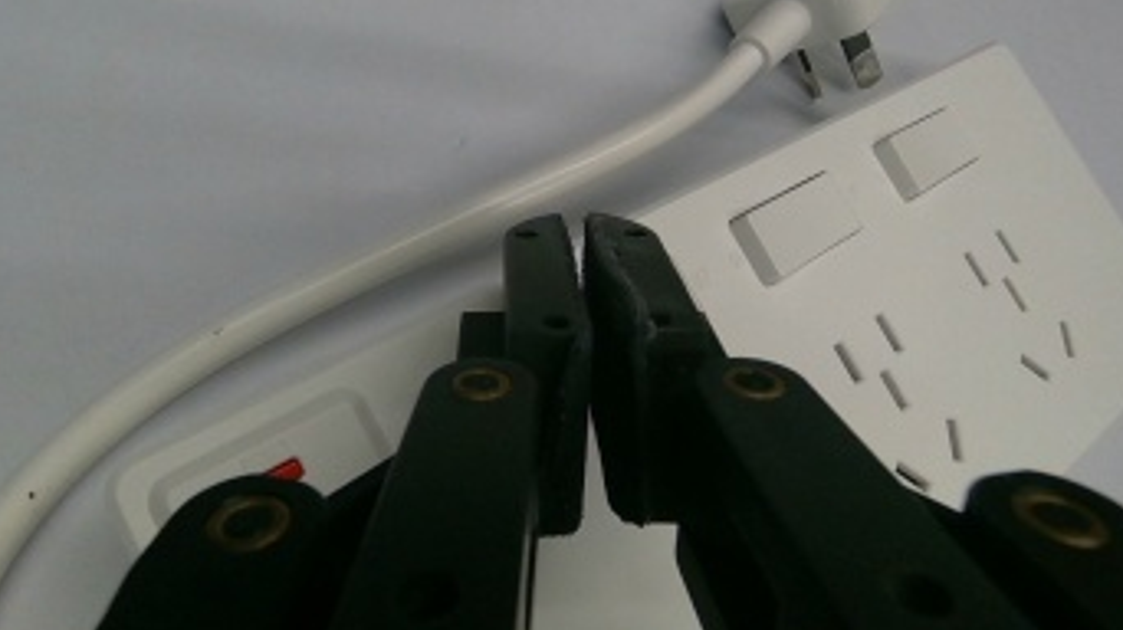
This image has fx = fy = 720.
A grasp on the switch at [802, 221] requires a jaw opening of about 1.3 cm.
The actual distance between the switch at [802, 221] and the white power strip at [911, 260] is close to 2.7 cm.
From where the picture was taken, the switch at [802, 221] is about 13.5 cm away.
